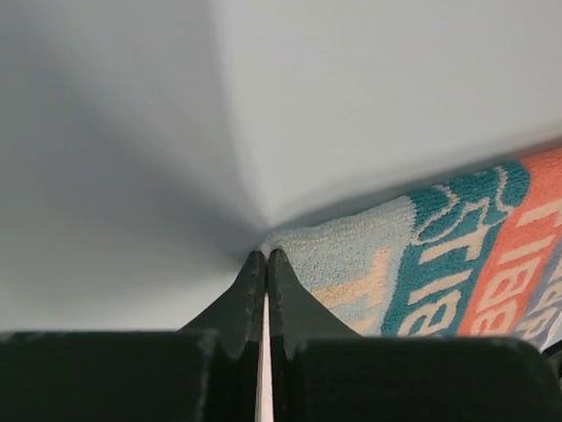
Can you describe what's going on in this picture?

A dark gripper reaches in from the bottom of the view, with its finger tips at the corner of a striped cloth. The cloth has grey, teal and orange bands with pale lettering, and it lies on a plain light surface. A soft shadow falls on the surface to the left.

Which is the more faraway one, the surface at x=387, y=38 or the towel seen at x=438, y=260?

The towel seen at x=438, y=260

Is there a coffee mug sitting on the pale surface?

No, there's no mug.

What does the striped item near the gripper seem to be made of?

It seems to be made of a soft, fuzzy fabric, like terry cloth.

What's the additional depth of the surface at x=363, y=314 compared with the surface at x=409, y=56 in cm?

6.4 centimeters

Which lies at the greater depth: the surface at x=145, y=266 or the surface at x=499, y=239?

The surface at x=499, y=239

